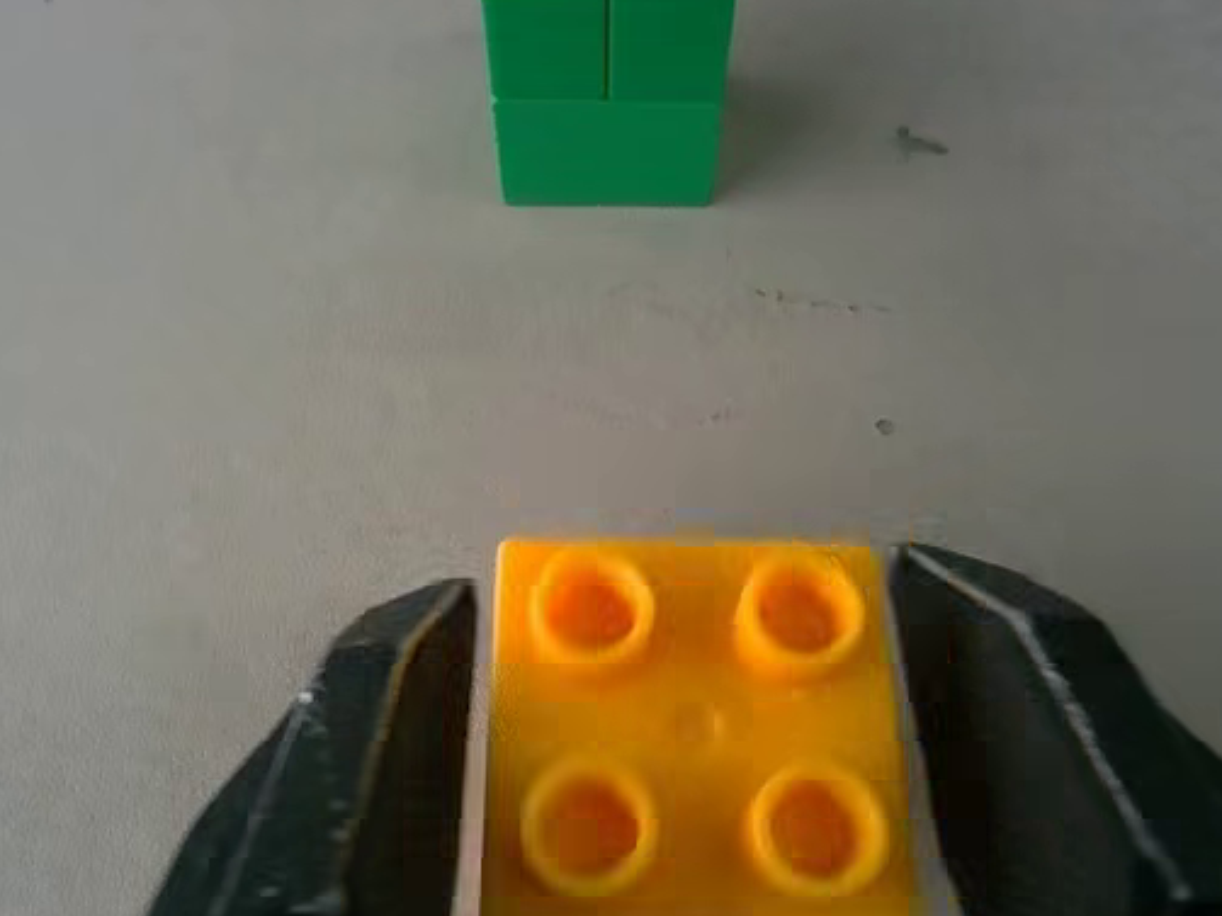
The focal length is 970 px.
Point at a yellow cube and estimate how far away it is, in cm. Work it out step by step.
Location: (698, 790)
Endpoints: (491, 740), (900, 748)
Size in pixels = sqrt((900 - 491)**2 + (748 - 740)**2) = 409 px
Real size ~ 3.4 cm
Distance = focal length * real size / size in pixels = 970 * 3.4 / 409 = 8.1 cm
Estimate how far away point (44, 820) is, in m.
0.103
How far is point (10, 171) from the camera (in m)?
0.142
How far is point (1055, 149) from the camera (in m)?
0.142
